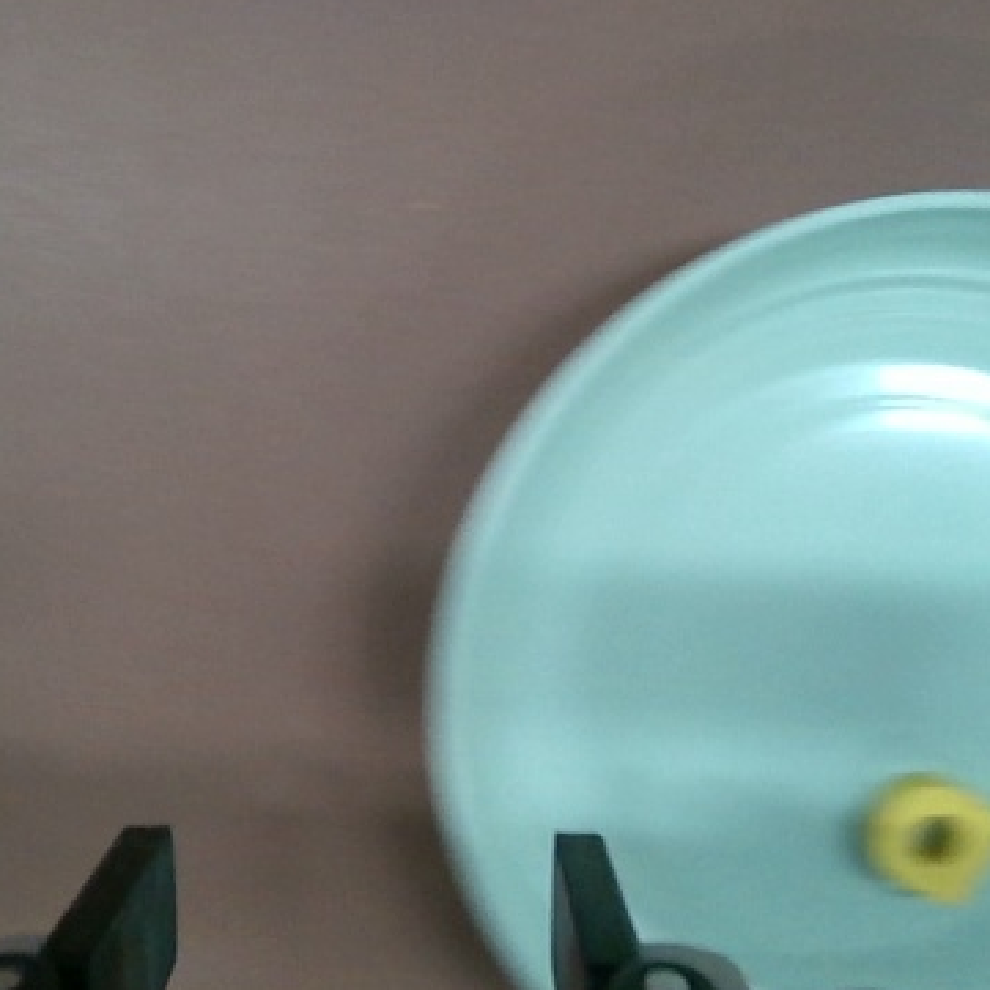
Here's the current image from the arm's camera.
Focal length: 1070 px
In the left-right direction, the green plate at (x=928, y=484) is displaced from the claw by 12 cm right.
Ignoring sideways offset, the green plate at (x=928, y=484) is ahead of the fingertips along the tool axis by 7 cm.
In end-effector coordinates, the vertical delta from the gripper's pointing axis to the green plate at (x=928, y=484) is 6 cm up.
